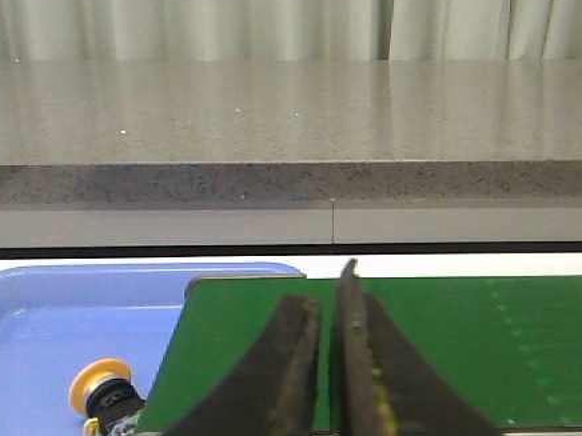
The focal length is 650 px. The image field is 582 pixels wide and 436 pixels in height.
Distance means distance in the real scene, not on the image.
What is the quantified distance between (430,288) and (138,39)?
2.908 ft

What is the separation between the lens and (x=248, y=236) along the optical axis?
63.6 cm

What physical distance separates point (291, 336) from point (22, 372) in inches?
16.56

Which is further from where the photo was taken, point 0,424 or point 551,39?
point 551,39

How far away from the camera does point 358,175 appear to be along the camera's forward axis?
0.60 meters

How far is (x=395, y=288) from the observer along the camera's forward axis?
428 millimetres

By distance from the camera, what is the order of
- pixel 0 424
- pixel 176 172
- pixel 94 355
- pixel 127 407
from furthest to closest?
1. pixel 176 172
2. pixel 94 355
3. pixel 0 424
4. pixel 127 407

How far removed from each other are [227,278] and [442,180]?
25.3 cm

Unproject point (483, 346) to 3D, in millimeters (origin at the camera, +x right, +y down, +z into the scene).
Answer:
(108, 71, 364)

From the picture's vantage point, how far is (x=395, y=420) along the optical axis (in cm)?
7.3

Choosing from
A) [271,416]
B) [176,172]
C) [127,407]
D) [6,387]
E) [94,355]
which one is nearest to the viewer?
[271,416]

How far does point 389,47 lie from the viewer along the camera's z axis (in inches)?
44.93

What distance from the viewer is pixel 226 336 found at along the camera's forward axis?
386mm

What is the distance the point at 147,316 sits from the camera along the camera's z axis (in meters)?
0.53

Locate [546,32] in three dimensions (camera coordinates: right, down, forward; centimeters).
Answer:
(44.6, -32.3, 110.9)

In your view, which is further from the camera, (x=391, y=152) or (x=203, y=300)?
(x=391, y=152)

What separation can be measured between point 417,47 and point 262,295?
0.83 meters

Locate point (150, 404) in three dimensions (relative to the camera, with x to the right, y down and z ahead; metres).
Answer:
(-0.069, 0.092, 0.335)

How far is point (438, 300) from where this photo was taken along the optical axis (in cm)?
41.2

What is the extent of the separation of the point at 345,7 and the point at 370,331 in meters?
1.09

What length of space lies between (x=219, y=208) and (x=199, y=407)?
549 mm

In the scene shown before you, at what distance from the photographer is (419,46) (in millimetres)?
1140
